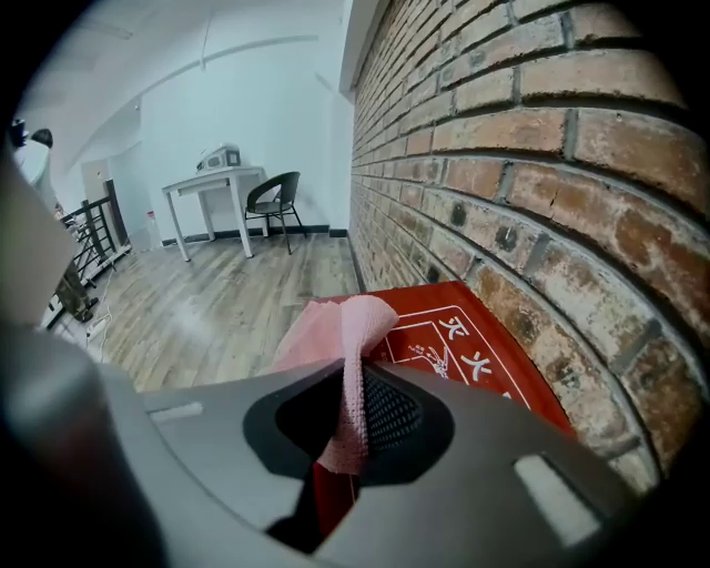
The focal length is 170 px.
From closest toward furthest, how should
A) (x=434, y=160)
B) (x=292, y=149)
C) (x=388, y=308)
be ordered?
(x=388, y=308) < (x=434, y=160) < (x=292, y=149)

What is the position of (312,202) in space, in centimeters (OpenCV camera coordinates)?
(-45.7, -82.7, 167.8)

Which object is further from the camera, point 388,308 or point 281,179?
point 281,179

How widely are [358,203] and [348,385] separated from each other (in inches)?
44.16

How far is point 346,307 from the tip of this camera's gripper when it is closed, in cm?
3.8

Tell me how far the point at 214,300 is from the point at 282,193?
0.96 metres

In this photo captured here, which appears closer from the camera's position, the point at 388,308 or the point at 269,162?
the point at 388,308

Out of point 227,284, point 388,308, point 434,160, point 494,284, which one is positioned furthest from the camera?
point 227,284

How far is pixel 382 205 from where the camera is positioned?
1.902ft

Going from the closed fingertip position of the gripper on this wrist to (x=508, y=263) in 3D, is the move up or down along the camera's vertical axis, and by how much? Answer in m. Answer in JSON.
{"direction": "up", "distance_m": 0.070}

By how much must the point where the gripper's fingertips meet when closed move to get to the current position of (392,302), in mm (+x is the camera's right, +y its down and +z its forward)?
(45, -29, 60)

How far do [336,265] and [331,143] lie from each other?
1.16 metres

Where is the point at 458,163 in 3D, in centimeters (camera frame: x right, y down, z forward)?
(15.4, -17.1, 19.5)

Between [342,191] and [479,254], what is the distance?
163.7 cm

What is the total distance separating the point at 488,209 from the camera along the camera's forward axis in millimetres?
161

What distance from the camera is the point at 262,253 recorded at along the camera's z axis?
1.44 metres

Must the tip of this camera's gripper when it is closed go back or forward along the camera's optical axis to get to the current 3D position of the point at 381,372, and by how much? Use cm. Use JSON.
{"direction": "back", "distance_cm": 2.1}

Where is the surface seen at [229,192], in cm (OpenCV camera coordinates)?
(-138.9, -96.0, 146.9)

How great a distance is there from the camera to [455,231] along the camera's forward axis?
226 millimetres

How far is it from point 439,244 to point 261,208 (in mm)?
1551

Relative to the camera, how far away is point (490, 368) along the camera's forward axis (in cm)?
9.8

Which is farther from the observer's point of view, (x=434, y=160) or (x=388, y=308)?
(x=434, y=160)

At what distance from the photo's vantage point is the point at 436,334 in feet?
0.43

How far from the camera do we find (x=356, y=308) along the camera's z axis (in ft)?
0.41

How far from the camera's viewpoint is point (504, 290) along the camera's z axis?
0.488 feet

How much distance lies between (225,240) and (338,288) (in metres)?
1.69

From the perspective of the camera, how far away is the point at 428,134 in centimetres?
24.9
